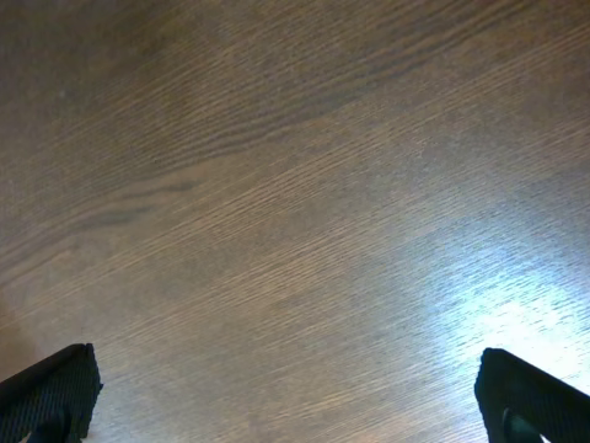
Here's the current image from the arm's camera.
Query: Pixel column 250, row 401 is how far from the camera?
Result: about 302 mm
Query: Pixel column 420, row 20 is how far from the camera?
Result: about 248 mm
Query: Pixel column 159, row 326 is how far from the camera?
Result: about 293 mm
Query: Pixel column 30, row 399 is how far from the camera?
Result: about 70 mm
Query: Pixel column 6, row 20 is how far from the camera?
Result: about 257 mm
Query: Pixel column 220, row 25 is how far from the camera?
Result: about 252 mm
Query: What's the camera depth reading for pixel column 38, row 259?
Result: about 287 mm
